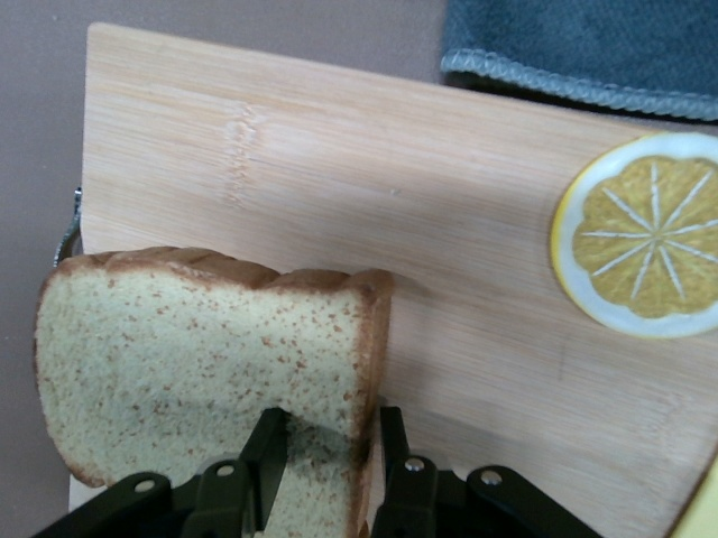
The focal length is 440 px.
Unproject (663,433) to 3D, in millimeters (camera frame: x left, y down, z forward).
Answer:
(-96, 52, 136)

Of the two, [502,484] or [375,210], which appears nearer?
[502,484]

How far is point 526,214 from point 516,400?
63mm

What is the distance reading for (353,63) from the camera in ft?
0.487

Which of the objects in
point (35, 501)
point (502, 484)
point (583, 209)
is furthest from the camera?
point (35, 501)

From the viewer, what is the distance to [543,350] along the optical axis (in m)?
0.141

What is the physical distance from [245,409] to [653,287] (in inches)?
5.40

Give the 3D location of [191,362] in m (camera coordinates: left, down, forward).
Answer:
(0.061, 0.033, 0.156)

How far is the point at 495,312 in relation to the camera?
5.59 inches

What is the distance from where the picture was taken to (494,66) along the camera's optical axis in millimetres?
129

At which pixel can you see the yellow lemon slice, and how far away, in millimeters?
[642,234], 124 millimeters

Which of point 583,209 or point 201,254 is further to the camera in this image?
point 201,254

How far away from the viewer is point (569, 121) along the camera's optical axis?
125mm

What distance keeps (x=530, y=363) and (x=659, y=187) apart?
0.065 metres

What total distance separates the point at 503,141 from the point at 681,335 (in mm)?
78

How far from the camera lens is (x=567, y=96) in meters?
0.129

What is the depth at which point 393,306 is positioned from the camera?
15.1 centimetres

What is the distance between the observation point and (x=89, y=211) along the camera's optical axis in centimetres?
17.7
